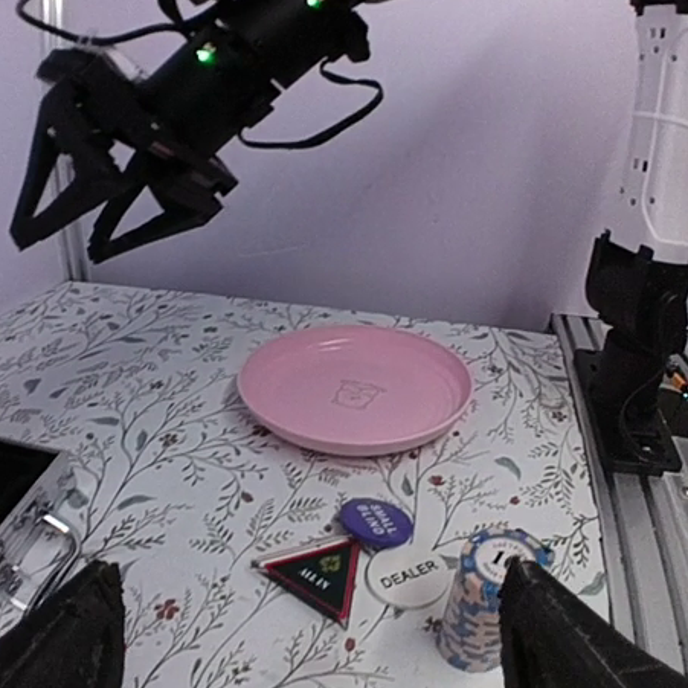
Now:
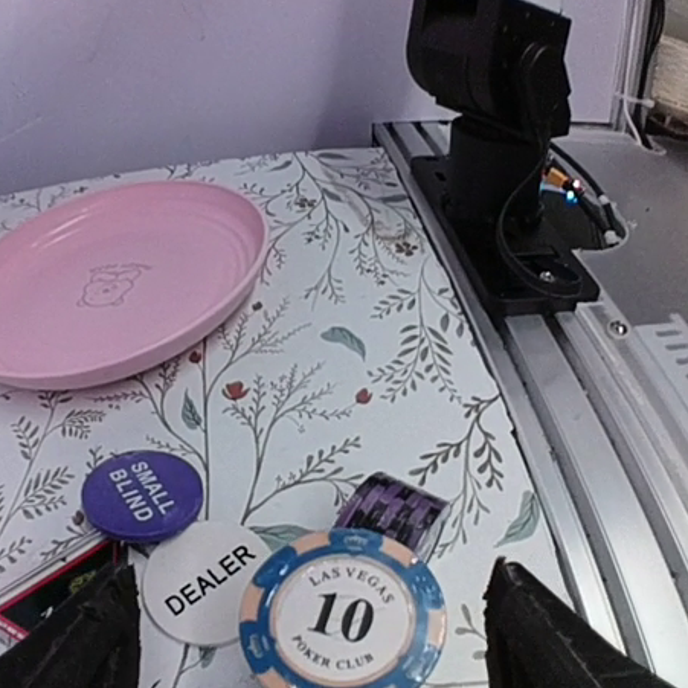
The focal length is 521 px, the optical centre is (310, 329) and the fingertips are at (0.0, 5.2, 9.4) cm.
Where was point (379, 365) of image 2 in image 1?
[527, 485]
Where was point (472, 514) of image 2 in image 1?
[564, 576]
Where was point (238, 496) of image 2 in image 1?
[431, 536]
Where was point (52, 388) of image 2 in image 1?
[317, 449]
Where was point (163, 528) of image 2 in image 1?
[390, 540]
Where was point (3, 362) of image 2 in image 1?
[283, 423]
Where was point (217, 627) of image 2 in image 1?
[408, 599]
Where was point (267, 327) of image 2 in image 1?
[461, 447]
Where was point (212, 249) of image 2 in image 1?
[430, 390]
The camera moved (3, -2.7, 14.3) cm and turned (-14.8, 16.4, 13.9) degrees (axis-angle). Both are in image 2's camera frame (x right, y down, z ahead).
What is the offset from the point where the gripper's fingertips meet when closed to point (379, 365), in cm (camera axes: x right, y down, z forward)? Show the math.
Same point in image 1: (527, 485)
Lens distortion: too large to triangulate
Estimated depth ≈ 23.6 cm
Right of the camera = (x − centre x) × depth / focal length = (379 − 310) × 23.6 / 521 = 3.1 cm
Down from the camera = (y − centre y) × depth / focal length = (365 − 329) × 23.6 / 521 = 1.6 cm
Offset = (right, down, depth) − fingertips = (3.1, 1.6, 23.6) − (0.0, 5.2, 9.4) = (3.1, -3.6, 14.2) cm
If I closed now, would that point be between the fingertips? no
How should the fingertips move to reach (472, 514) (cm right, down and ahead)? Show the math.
Same point in image 1: (564, 576)
Lens distortion: too large to triangulate
Estimated depth ≈ 17.4 cm
Right of the camera ≈ 5.8 cm
Down from the camera ≈ 6.7 cm
Offset = (right, down, depth) − fingertips = (5.8, 6.7, 17.4) − (0.0, 5.2, 9.4) = (5.8, 1.5, 8.0) cm
If I closed now, would that point be between the fingertips? no
